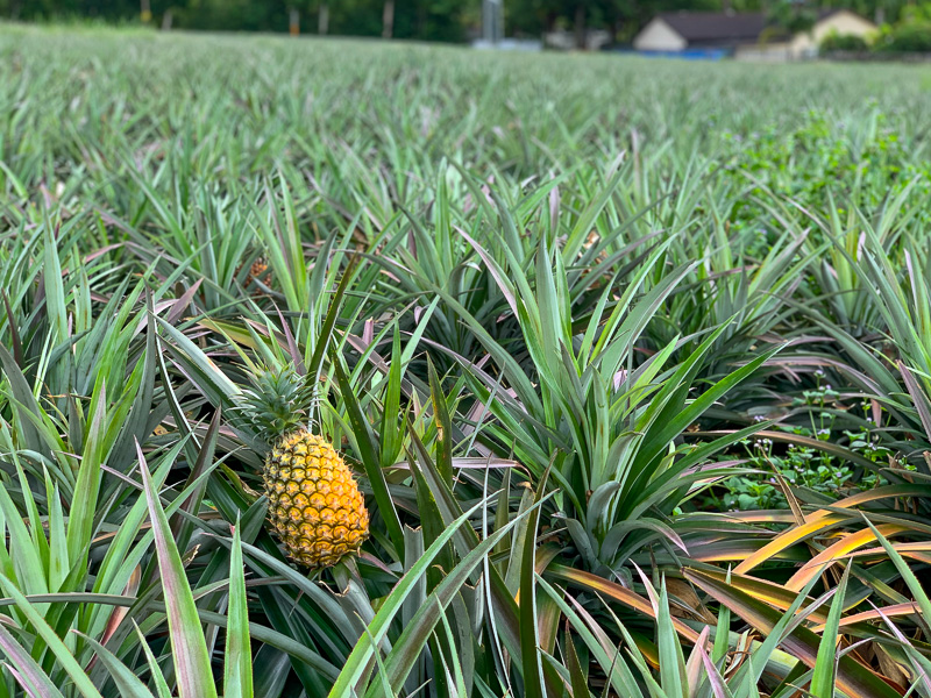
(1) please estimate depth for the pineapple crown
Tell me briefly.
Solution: Somewhere near 1.45 m.
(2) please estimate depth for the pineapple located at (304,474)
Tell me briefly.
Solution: Somewhere near 1.45 m.
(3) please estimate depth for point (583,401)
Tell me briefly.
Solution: Somewhere near 1.45 m.
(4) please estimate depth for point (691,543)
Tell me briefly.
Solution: Somewhere near 1.46 m.
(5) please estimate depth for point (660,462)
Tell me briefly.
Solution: Somewhere near 1.45 m.
